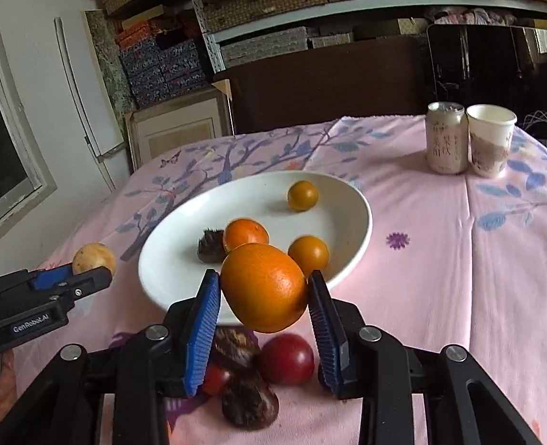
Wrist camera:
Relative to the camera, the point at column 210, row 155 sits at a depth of 62.1 centimeters.
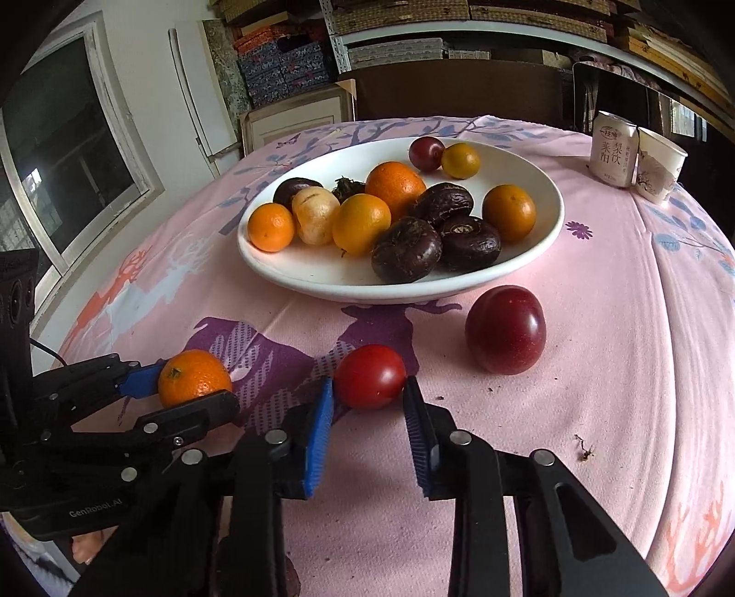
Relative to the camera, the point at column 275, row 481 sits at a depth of 6.3 centimeters.
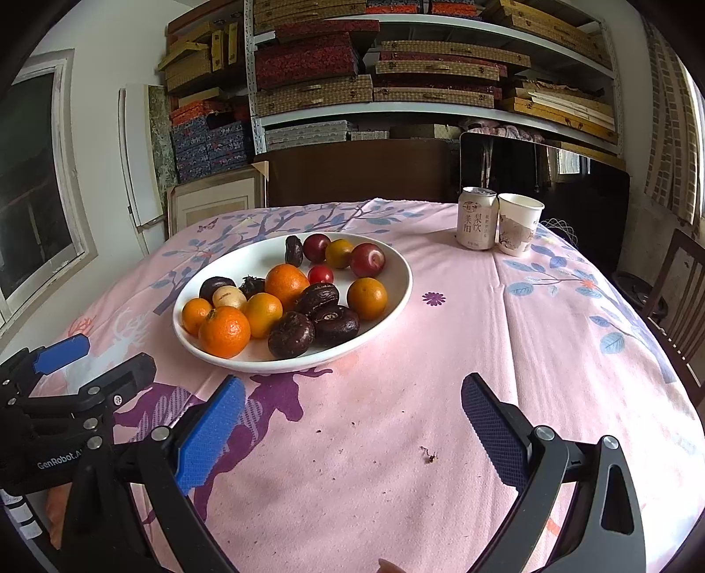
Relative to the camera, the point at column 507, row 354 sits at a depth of 20.6 centimeters.
